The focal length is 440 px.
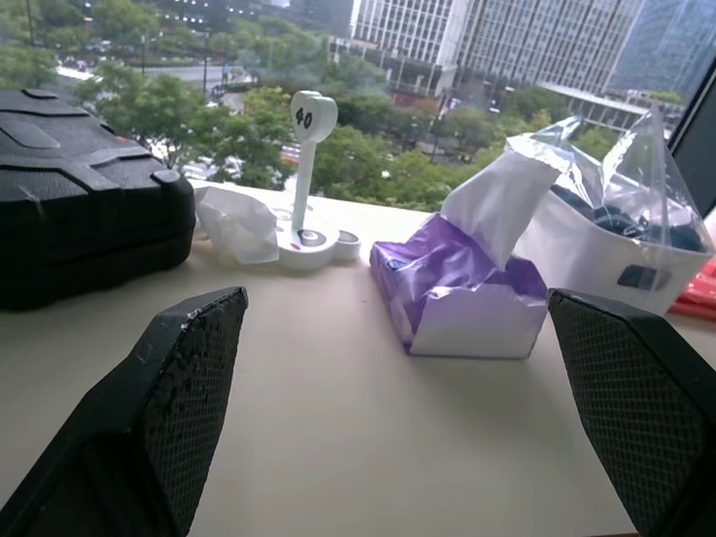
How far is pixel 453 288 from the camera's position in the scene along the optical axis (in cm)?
31.2

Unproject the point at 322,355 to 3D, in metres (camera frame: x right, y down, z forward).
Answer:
(-0.028, 0.065, 0.332)

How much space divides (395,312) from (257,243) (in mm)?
133

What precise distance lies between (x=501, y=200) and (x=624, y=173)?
17.7 cm

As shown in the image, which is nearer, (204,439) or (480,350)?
(204,439)

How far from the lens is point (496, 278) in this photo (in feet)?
1.04

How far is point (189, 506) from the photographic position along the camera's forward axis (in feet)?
0.23

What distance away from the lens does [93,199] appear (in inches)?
10.87

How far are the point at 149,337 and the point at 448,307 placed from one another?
26.5 centimetres

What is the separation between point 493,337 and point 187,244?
0.26m

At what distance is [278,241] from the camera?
0.42 metres

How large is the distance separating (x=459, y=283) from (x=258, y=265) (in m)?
0.19

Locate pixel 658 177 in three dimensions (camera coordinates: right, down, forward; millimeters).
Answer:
(258, -79, 375)

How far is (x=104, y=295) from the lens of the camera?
333mm

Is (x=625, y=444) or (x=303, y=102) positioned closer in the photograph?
(x=625, y=444)

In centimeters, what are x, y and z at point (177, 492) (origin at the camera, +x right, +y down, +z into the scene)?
(-2.7, 3.3, 6.5)

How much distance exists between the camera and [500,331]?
1.110ft

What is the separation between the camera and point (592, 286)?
375 millimetres

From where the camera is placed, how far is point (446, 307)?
1.034 feet

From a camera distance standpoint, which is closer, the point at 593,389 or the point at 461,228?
the point at 593,389
